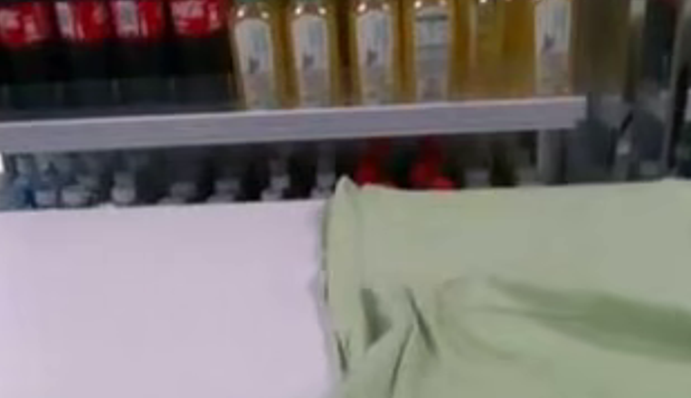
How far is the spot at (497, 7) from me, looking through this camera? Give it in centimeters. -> 90.3cm
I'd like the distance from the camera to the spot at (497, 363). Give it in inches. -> 11.7in
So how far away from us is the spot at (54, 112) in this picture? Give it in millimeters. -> 943mm
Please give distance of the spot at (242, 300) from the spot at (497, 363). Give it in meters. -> 0.129m
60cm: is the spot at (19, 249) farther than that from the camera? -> no
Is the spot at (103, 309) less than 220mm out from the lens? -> no
